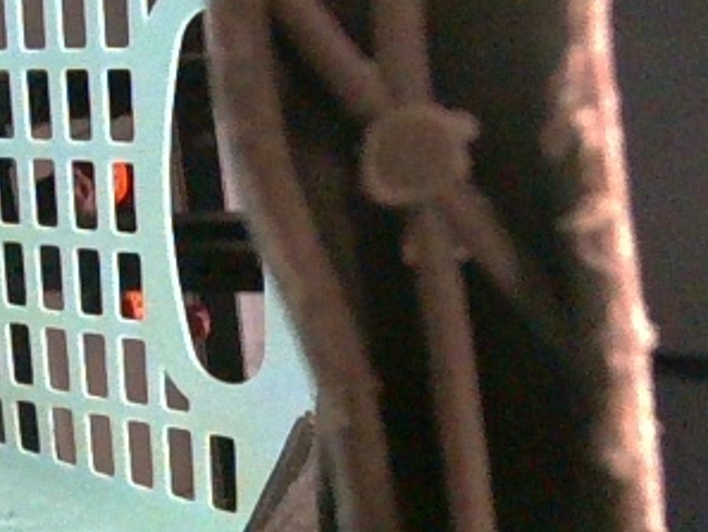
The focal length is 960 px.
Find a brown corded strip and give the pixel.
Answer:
(454, 211)

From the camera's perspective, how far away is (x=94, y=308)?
313mm

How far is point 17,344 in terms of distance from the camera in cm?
31.9

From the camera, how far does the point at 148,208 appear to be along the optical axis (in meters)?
0.276

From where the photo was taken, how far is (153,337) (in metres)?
0.286

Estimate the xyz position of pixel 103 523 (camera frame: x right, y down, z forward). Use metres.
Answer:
(-0.080, 0.082, 0.299)

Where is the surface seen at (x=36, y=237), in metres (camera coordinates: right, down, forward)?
(-0.103, -0.009, 0.300)

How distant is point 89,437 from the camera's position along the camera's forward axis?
30.8 cm

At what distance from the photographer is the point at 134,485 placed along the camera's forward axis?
0.992ft

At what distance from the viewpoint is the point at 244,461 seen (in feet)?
0.921

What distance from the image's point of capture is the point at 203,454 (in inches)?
11.21
